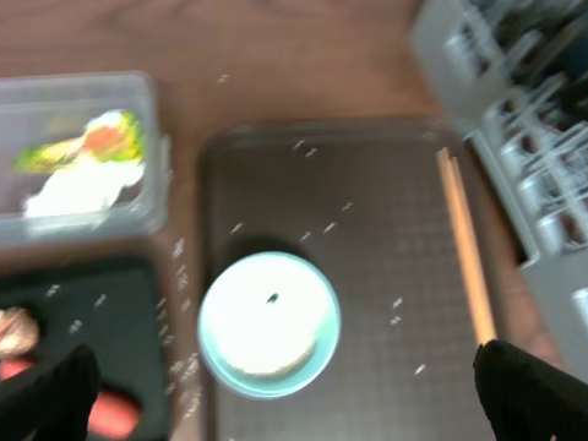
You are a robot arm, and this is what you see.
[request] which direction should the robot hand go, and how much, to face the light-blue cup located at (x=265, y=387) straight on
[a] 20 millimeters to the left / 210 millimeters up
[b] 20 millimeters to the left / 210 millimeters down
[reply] b
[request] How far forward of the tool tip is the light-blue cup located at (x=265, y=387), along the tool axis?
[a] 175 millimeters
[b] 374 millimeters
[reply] a
